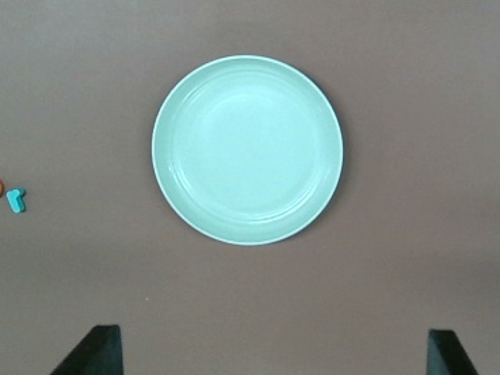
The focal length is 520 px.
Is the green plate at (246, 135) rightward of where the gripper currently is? Nope
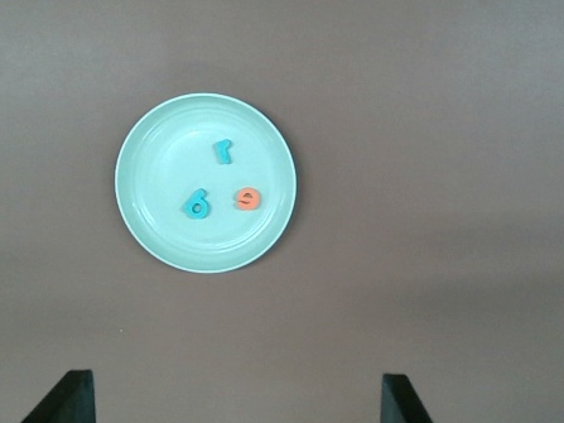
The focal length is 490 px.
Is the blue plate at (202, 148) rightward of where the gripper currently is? Nope
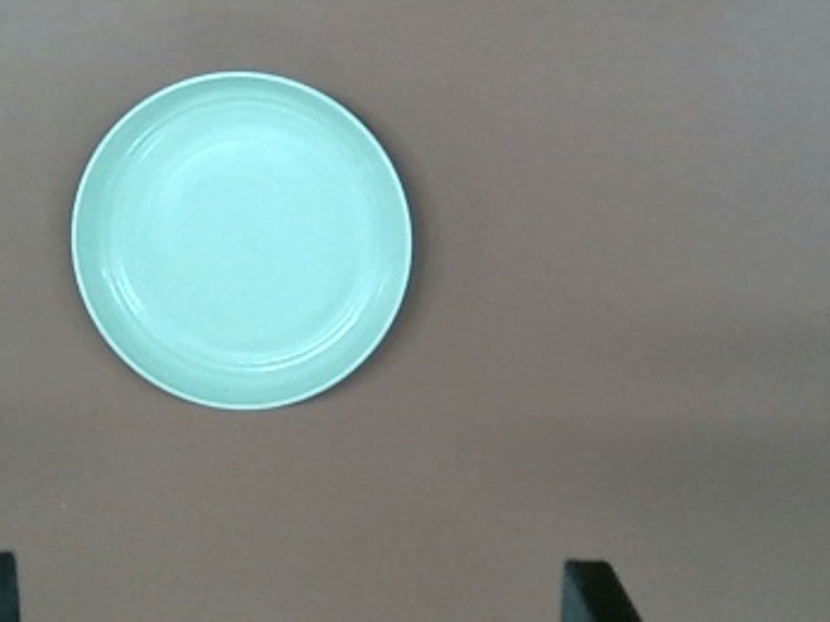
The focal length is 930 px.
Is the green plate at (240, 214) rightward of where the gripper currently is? Nope
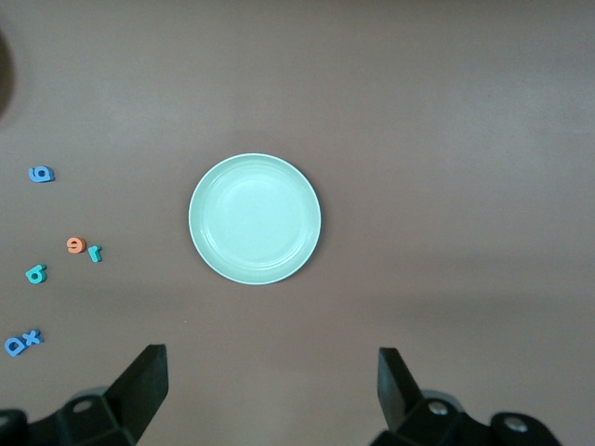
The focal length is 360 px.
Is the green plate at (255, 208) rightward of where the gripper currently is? Nope
